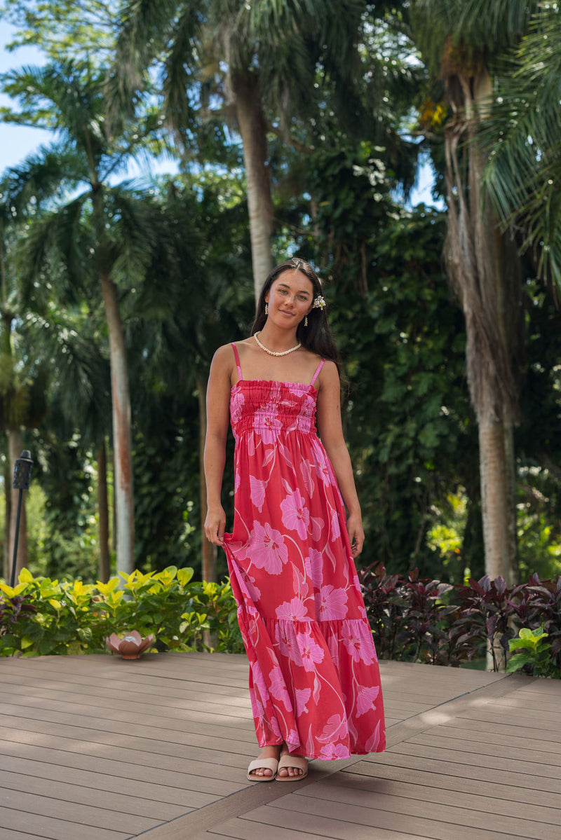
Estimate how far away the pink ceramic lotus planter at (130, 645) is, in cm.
445.3
